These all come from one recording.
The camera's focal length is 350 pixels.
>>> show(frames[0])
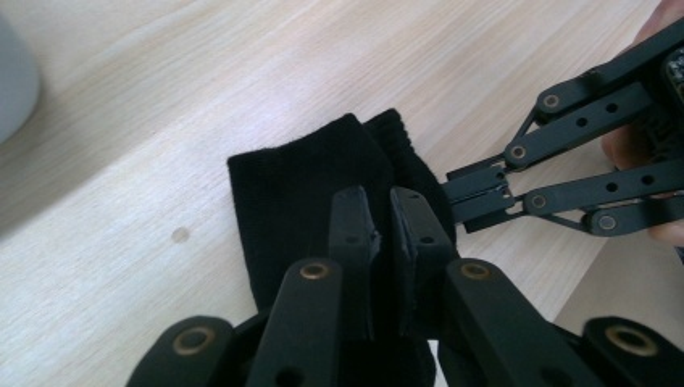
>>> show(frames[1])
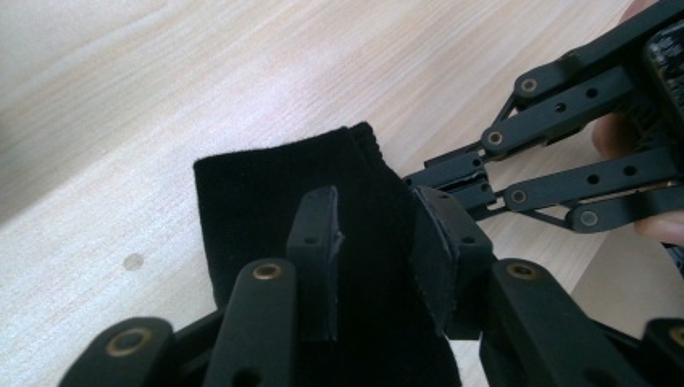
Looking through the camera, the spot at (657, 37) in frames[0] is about 12 centimeters away.
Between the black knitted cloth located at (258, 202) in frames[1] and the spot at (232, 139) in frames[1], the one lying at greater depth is the spot at (232, 139) in frames[1].
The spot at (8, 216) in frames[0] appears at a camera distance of 12 centimeters.
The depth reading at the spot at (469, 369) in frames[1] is 16 centimeters.
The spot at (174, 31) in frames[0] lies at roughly 15 centimeters from the camera.
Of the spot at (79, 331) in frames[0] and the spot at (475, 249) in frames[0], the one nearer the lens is the spot at (79, 331) in frames[0].
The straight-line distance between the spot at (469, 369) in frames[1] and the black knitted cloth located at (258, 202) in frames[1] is 12 centimeters.
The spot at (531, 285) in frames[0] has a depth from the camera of 18 centimeters.
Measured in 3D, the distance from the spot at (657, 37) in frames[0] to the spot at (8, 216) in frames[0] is 23 centimeters.
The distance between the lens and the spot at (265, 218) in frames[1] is 13 centimeters.
